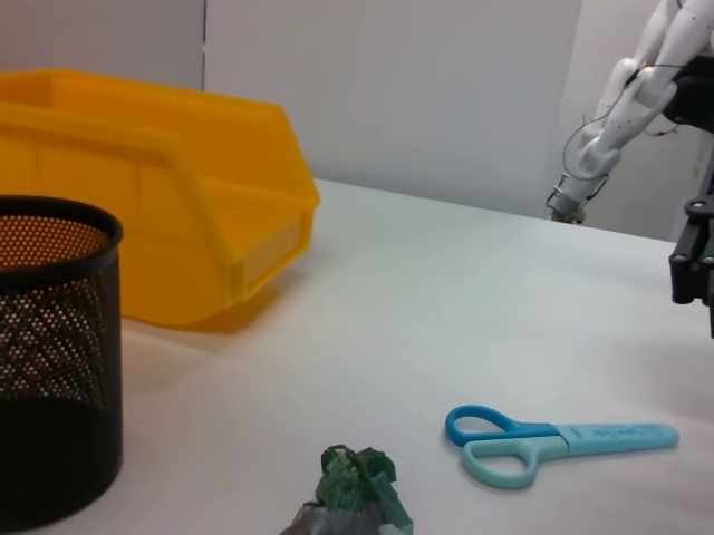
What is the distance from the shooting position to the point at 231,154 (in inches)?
18.73

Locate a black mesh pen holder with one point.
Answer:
(45,357)

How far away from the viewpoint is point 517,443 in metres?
0.320

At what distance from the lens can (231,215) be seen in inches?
19.05

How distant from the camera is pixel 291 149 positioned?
1.531 ft

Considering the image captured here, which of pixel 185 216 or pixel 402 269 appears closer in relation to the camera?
pixel 185 216

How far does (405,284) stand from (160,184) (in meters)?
0.213

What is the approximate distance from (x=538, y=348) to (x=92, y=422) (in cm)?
27.9

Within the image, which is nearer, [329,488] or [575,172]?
[329,488]

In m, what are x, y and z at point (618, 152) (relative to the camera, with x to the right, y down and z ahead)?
(0.672, -0.297, 1.712)

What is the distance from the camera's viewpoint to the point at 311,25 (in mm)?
744

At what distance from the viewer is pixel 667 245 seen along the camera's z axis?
67.2 centimetres

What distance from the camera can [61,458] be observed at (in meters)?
0.249

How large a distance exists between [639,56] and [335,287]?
1.647 meters

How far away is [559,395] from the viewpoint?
1.255ft

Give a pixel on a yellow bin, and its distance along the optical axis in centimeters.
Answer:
(145, 213), 36.8 centimeters

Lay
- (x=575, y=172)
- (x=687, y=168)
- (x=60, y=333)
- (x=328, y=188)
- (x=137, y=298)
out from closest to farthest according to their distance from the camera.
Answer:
(x=60, y=333), (x=137, y=298), (x=328, y=188), (x=575, y=172), (x=687, y=168)

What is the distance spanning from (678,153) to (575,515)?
6.731 feet

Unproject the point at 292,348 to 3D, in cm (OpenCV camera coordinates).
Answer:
(-3.3, 4.6, 40.0)
